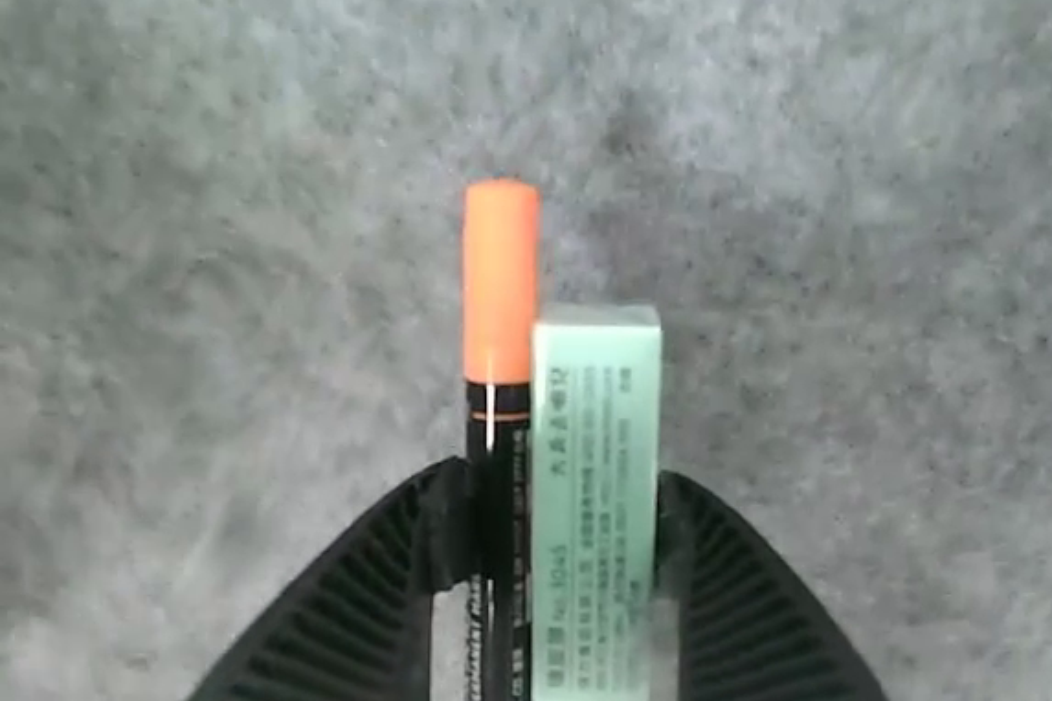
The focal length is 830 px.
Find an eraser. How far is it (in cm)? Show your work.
Pixel: (597, 468)
Opposite edges: (533, 528), (654, 530)
Span in pixels = sqrt((654 - 533)^2 + (530 - 528)^2) = 121 px
True span: about 1.7 cm
Depth = focal length * true span / span in pixels = 830 * 1.7 / 121 = 11.7 cm
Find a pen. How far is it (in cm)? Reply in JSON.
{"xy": [502, 268], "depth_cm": 11.3}
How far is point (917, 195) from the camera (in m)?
0.150
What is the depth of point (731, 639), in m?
0.094
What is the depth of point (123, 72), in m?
0.137
